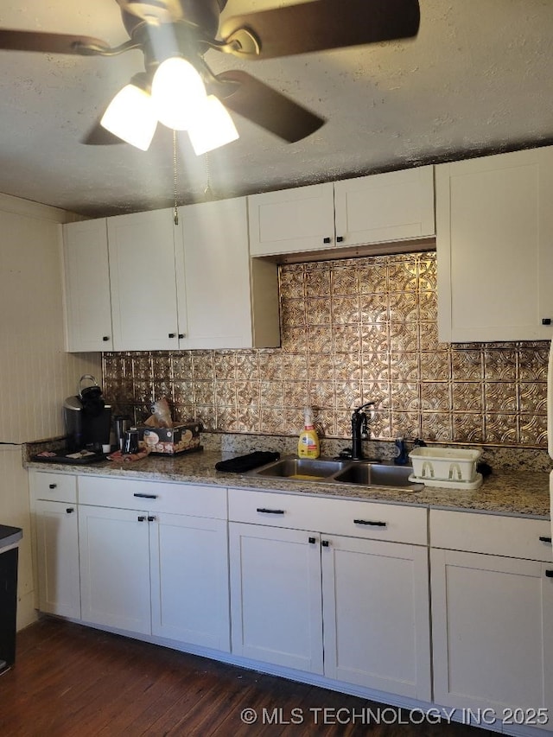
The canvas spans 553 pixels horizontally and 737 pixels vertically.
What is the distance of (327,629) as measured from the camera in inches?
90.3

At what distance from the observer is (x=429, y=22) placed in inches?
55.7

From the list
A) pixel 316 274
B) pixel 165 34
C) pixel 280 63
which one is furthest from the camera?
pixel 316 274

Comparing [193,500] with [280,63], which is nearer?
[280,63]

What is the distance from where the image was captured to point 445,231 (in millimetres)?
2311

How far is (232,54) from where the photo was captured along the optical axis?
1.26 meters

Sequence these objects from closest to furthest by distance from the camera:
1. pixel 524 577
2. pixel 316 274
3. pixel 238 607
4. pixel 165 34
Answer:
pixel 165 34 → pixel 524 577 → pixel 238 607 → pixel 316 274

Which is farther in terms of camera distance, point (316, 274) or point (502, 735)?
point (316, 274)

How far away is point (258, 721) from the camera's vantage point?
217 centimetres

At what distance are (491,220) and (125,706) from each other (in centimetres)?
250

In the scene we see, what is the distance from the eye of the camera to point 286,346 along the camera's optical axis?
3.01m

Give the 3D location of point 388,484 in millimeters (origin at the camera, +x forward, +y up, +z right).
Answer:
(2637, -555, 536)

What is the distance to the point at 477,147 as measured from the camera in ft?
7.57

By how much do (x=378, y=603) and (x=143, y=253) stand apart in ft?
6.81

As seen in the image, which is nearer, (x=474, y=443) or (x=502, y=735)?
(x=502, y=735)

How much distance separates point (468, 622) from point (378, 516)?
496 millimetres

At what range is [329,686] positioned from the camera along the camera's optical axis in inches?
92.4

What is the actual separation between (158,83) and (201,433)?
2244mm

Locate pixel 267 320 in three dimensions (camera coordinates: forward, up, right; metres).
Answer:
(2.87, 0.25, -0.05)

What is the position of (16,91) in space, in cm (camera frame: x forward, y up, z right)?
(173, 87, -82)

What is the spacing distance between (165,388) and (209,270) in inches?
35.2

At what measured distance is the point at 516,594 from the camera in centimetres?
198

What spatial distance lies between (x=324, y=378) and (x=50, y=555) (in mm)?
1762
